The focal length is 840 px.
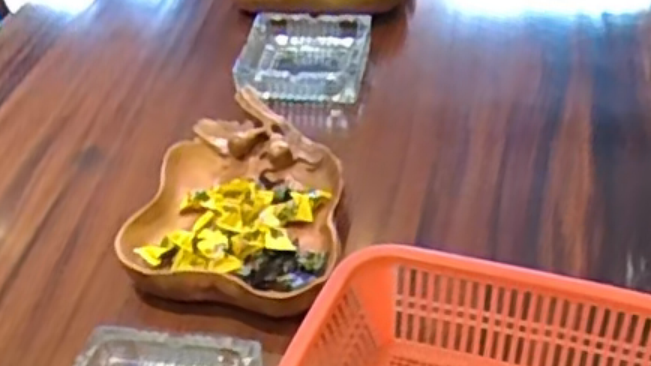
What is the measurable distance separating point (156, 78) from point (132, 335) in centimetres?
48.1

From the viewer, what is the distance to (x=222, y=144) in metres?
0.921

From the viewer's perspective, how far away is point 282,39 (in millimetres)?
1117

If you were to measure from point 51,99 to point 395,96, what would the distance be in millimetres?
430

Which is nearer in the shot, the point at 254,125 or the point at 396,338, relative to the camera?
the point at 396,338

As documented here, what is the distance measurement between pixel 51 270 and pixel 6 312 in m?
0.066

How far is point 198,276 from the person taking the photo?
0.759 m

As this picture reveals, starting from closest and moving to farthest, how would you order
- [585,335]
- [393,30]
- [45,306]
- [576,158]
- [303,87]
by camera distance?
1. [585,335]
2. [45,306]
3. [576,158]
4. [303,87]
5. [393,30]

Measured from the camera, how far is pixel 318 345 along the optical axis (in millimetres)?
680

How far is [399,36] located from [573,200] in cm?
48.8

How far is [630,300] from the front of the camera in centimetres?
62.2

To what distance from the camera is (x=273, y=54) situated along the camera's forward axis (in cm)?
111.7

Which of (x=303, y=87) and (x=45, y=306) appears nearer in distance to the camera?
(x=45, y=306)

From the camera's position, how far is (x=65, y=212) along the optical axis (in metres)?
0.934

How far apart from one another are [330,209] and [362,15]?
0.345 m

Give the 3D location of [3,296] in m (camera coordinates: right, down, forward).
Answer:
(-0.304, 0.109, 0.820)

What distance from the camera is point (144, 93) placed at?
109.4 centimetres

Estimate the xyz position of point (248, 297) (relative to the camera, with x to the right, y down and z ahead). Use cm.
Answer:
(-6.8, 10.2, 74.4)

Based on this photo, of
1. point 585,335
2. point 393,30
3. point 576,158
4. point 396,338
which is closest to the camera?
point 585,335

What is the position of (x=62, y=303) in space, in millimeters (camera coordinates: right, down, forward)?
(-247, 115, 808)

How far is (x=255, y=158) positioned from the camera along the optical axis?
0.912 meters

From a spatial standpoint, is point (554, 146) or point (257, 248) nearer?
point (257, 248)

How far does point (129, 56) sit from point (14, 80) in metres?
0.148
